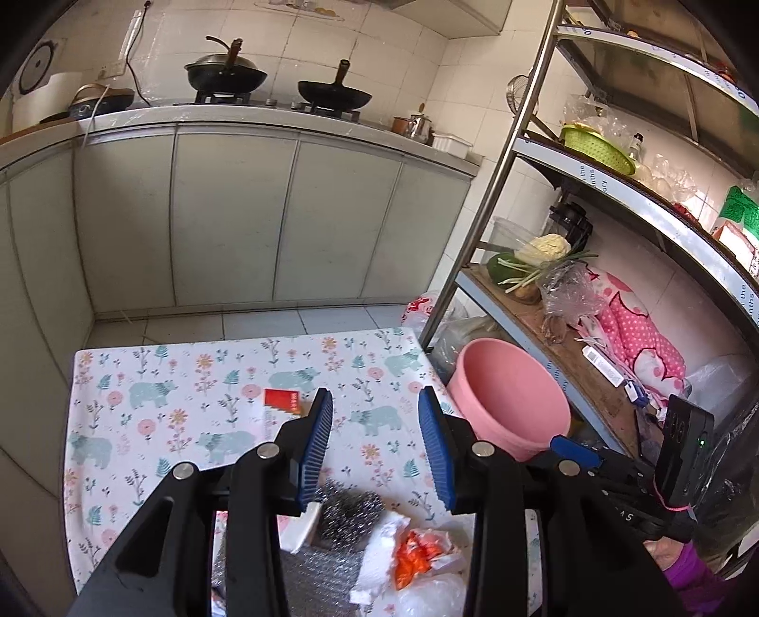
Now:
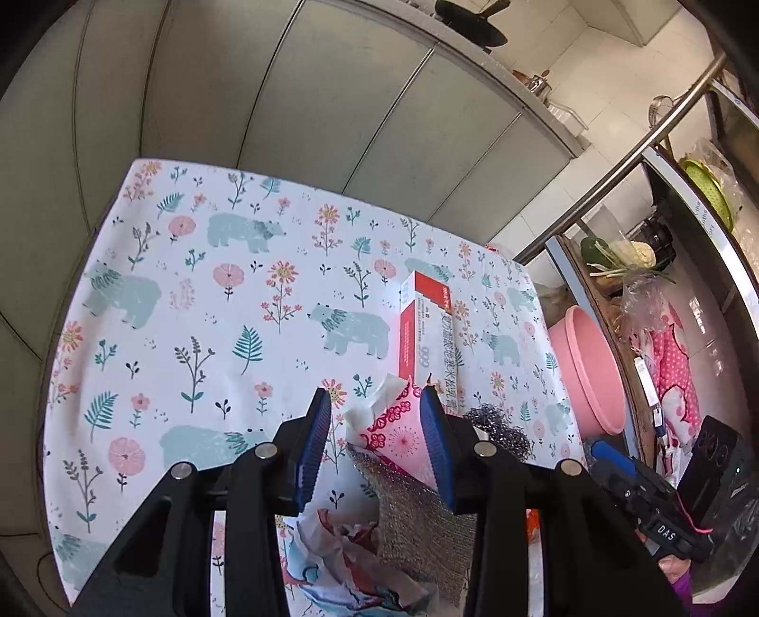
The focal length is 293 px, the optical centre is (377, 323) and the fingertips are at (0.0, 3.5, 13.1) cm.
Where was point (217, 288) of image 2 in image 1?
[141, 437]
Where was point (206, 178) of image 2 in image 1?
[121, 358]
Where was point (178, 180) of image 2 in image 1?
[104, 364]
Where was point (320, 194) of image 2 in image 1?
[197, 347]
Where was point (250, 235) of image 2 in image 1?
[154, 395]
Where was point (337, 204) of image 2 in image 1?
[210, 351]
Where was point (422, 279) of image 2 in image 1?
[270, 394]
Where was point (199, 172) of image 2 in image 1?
[116, 355]
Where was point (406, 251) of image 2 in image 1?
[270, 369]
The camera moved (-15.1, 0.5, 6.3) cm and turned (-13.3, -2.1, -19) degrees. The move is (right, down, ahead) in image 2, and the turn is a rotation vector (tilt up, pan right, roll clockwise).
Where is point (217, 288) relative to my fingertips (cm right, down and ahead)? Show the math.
Match in image 1: (141, 437)
Lens distortion: too large to triangulate
Depth ≈ 17.6 cm
Right of the camera ≈ -10.8 cm
Down from the camera ≈ -2.3 cm
Offset = (right, down, depth) - fingertips = (-10.8, -2.3, 17.6) - (0.0, 3.5, 13.1) = (-10.8, -5.8, 4.5) cm
Would the fingertips close on that exact spot? no
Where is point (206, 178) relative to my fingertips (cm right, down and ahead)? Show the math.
Match in image 1: (121, 358)
Lens distortion: too large to triangulate
Depth ≈ 20.1 cm
Right of the camera ≈ -15.0 cm
Down from the camera ≈ -12.7 cm
Offset = (right, down, depth) - fingertips = (-15.0, -12.7, 20.1) - (0.0, 3.5, 13.1) = (-15.0, -16.2, 7.0) cm
Would the fingertips close on that exact spot? no
